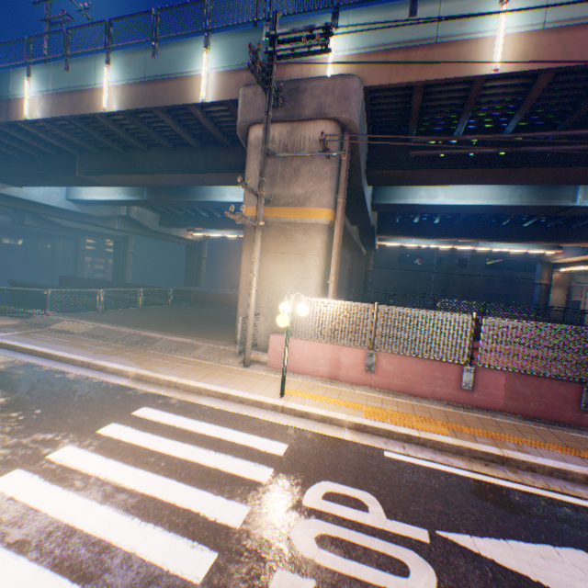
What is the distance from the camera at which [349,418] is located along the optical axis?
6012mm

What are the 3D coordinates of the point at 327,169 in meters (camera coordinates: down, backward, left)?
(-4.05, -9.56, -1.09)

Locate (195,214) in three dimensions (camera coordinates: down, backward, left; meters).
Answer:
(-9.46, -35.00, 11.76)

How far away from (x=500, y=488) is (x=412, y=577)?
252cm

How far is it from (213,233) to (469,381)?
38276 millimetres

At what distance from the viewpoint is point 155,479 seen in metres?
4.10

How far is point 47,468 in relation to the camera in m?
4.12

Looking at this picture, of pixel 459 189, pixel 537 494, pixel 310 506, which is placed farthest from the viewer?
pixel 459 189

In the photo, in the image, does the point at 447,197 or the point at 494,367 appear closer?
the point at 494,367

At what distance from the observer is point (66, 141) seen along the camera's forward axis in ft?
56.0

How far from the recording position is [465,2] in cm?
889

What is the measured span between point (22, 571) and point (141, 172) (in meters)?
18.1

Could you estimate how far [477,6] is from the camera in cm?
880

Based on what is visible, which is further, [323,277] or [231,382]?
[323,277]

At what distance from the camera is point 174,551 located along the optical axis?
3.08 m

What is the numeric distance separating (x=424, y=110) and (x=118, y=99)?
12833 mm

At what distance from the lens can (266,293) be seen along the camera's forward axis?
10.3m

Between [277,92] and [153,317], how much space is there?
1128 centimetres

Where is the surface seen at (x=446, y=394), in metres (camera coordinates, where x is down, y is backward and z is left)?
(2.51, -7.33, -3.81)

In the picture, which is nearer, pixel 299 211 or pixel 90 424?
pixel 90 424

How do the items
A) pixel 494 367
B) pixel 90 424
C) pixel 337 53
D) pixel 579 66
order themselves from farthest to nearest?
pixel 337 53 → pixel 579 66 → pixel 494 367 → pixel 90 424

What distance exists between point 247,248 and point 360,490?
8.10m

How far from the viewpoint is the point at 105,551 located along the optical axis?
301 centimetres
